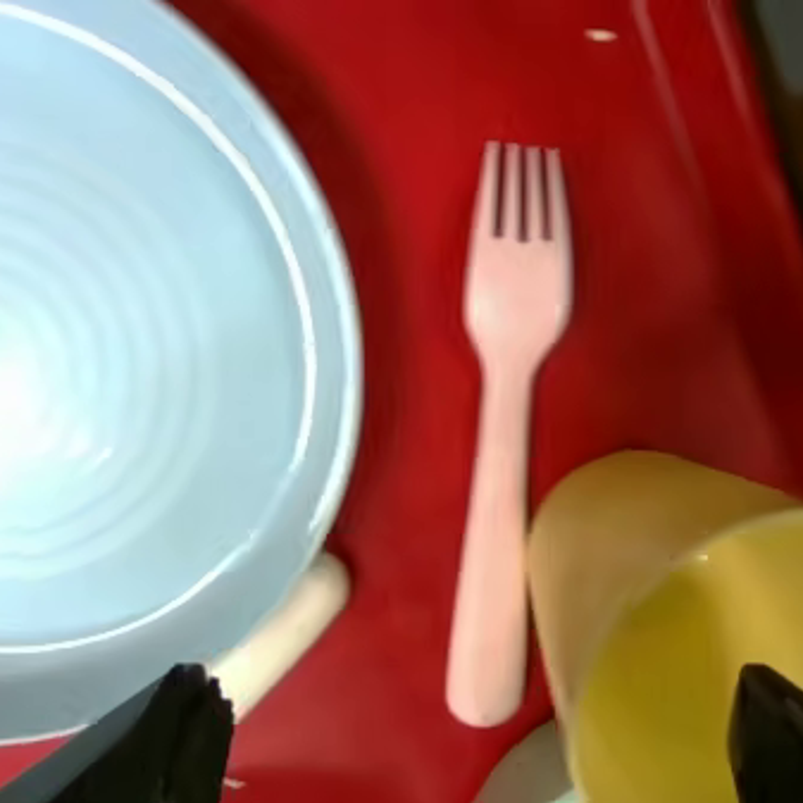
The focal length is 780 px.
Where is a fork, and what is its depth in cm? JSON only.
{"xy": [518, 287], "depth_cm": 18.8}
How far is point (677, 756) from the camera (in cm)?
17.0
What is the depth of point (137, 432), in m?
0.192
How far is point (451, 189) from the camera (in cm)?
19.0
